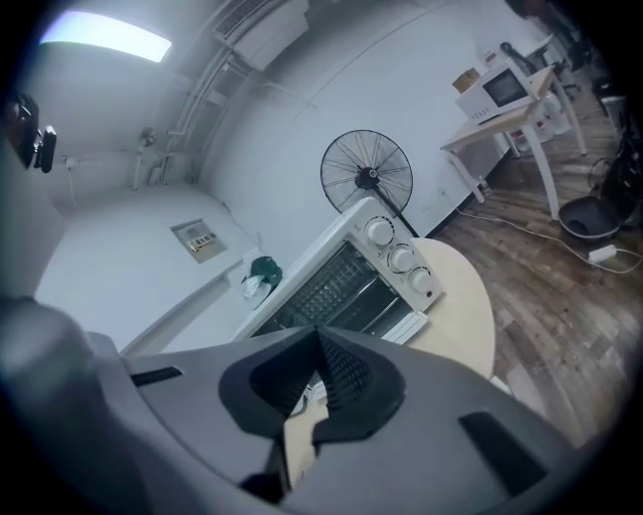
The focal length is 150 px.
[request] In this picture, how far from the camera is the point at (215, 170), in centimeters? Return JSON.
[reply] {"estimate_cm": 179.8}
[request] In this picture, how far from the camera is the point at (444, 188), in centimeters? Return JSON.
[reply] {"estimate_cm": 131.2}
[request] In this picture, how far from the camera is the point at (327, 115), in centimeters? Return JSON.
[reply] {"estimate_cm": 131.5}
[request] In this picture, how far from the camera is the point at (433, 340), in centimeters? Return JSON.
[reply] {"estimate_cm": 22.3}
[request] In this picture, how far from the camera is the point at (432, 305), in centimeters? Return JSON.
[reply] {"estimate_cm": 28.3}
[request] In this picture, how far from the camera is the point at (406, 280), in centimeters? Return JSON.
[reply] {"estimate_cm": 25.5}
